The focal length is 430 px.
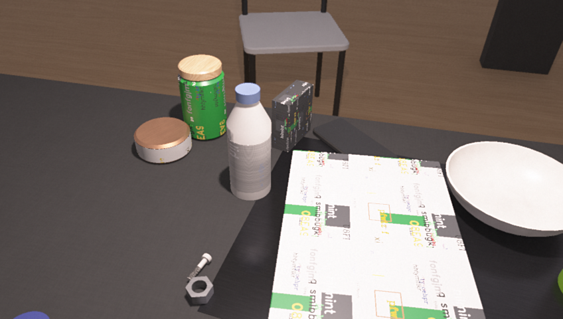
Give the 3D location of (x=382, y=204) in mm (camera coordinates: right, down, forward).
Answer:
(119, 53, 503)

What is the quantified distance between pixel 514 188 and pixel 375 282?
325 millimetres

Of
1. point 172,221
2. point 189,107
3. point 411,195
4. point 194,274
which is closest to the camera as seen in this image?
point 194,274

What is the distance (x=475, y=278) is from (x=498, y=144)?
9.12 inches

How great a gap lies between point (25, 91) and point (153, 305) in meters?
0.581

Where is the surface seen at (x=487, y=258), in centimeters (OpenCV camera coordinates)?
(25.0, 12.0, 51.8)

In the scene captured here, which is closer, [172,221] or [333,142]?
[172,221]

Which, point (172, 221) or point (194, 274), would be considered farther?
point (172, 221)

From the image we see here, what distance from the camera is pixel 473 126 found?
2134mm

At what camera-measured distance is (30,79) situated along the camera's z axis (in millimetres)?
859

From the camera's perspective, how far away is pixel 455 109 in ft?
7.429

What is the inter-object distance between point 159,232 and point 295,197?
18.1cm

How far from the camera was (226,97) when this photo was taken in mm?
2318

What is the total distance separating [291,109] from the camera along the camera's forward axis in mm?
638

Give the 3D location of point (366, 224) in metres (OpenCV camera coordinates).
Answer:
(0.095, 0.072, 0.477)

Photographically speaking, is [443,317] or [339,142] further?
[339,142]

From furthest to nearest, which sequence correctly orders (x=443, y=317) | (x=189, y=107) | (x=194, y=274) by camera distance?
(x=189, y=107), (x=194, y=274), (x=443, y=317)

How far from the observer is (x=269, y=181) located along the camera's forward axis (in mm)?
597

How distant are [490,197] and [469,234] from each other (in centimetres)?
8.4

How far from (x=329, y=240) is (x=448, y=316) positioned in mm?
133

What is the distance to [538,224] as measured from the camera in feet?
1.834

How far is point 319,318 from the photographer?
38.5 centimetres

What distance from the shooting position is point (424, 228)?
0.474 m
